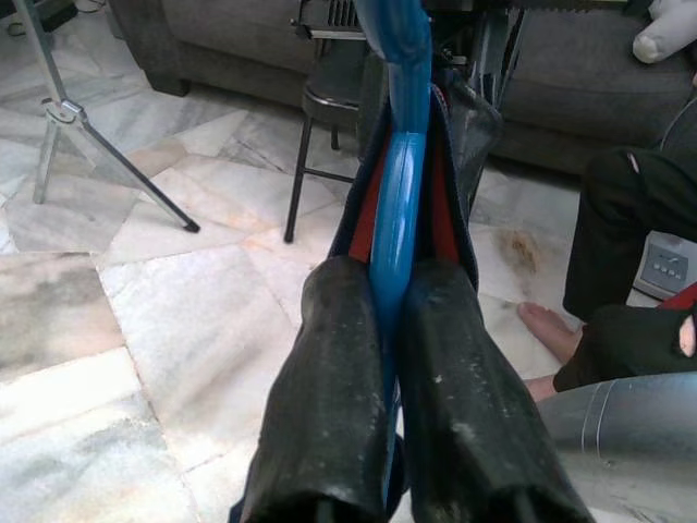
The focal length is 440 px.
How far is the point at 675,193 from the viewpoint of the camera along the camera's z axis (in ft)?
2.15

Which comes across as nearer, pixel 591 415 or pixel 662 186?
pixel 591 415

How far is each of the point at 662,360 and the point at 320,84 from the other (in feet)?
2.30

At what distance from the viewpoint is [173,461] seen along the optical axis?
752 mm

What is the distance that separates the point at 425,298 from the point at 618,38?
4.242 feet

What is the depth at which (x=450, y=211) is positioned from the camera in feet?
0.32

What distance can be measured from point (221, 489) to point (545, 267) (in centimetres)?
88.0

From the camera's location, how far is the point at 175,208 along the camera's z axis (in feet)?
3.39

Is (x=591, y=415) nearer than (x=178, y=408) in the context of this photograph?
Yes

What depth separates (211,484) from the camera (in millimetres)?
738

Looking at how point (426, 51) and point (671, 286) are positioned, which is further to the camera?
point (671, 286)

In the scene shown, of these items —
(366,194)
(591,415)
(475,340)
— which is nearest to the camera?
(475,340)

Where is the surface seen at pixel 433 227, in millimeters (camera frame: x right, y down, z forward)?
(19, -9, 100)

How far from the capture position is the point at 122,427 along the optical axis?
2.546 ft

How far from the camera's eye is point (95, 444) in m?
0.75

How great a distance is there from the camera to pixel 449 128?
10.0 cm

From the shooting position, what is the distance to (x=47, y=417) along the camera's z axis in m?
0.77

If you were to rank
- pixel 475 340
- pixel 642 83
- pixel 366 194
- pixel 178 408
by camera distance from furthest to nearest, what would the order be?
pixel 642 83, pixel 178 408, pixel 366 194, pixel 475 340

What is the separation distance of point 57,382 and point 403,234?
0.95m

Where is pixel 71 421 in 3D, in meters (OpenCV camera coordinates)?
(-0.498, 0.280, 0.773)

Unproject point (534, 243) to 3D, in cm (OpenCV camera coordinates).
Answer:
(48.7, -5.6, 114.0)

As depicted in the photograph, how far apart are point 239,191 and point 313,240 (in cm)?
26.4

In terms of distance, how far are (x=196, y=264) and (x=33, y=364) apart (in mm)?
368
